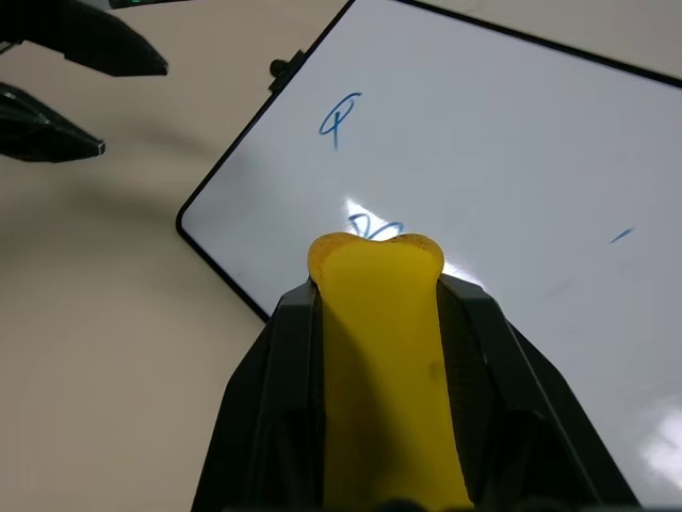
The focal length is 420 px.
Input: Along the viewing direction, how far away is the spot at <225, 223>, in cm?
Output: It's 25.1 cm away.
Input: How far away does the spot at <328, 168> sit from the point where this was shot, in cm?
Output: Approximately 23.6 cm.
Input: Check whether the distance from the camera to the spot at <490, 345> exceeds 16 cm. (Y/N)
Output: N
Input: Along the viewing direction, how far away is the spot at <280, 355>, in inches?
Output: Maybe 2.7 in.
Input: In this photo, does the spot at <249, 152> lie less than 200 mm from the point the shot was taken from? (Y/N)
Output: N
